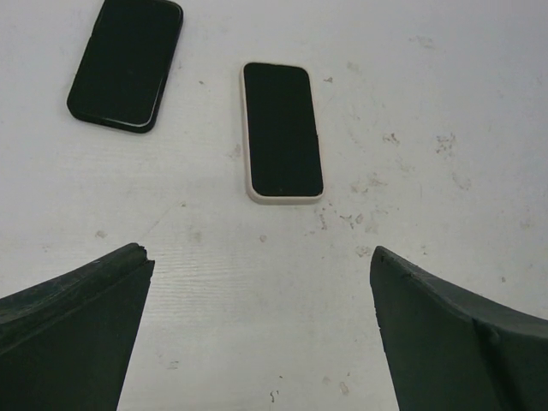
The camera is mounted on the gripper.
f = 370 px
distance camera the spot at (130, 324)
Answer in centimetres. Around 12.9 cm
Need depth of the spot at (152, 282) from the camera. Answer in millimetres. Around 301 mm
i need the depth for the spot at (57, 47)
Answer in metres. Around 0.343 m
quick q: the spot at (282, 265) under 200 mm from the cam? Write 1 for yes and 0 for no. 0
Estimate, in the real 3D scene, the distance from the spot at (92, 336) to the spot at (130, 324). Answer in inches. Around 1.1 in
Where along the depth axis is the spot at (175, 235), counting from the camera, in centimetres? Around 31.7 cm
